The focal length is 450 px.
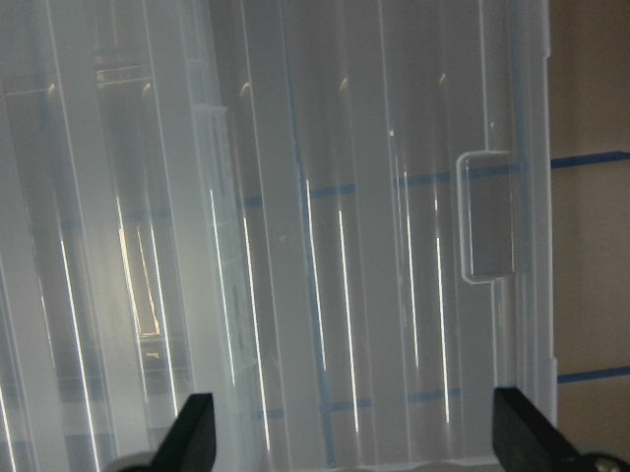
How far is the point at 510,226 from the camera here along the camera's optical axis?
1.589ft

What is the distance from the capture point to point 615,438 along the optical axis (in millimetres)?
518

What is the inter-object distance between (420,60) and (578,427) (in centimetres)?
44.5

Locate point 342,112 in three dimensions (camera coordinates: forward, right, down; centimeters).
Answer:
(46.8, 2.2, -12.4)

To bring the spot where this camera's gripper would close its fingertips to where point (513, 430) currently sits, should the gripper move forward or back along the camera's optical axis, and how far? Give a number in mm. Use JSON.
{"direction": "back", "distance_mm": 28}

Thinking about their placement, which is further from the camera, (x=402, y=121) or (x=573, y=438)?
(x=573, y=438)

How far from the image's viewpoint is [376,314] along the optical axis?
498mm

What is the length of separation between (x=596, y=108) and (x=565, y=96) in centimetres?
3.5

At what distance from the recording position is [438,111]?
1.537ft

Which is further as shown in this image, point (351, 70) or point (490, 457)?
point (490, 457)

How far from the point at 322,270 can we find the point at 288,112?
6.70 inches

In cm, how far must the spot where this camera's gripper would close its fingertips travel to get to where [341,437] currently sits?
39.9

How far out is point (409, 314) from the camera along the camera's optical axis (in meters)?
0.498

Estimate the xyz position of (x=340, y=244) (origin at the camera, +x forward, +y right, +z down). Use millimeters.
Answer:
(487, 20, 12)

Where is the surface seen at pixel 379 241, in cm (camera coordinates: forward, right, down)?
(48.7, 6.3, 0.9)

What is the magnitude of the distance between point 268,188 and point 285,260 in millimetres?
79

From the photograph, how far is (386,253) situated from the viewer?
48.9 centimetres

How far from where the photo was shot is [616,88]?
46.5cm

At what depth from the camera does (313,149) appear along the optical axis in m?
0.473

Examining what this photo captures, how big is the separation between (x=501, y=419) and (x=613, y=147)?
0.441 meters

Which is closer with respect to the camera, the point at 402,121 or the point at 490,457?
the point at 402,121

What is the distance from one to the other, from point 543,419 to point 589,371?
1.530 feet

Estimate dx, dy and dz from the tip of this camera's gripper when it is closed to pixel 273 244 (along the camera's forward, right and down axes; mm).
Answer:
(326, -62, -48)

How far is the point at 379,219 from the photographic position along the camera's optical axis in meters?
0.484

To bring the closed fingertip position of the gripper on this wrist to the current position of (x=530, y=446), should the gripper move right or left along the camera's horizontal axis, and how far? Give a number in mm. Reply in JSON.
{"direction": "right", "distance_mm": 45}
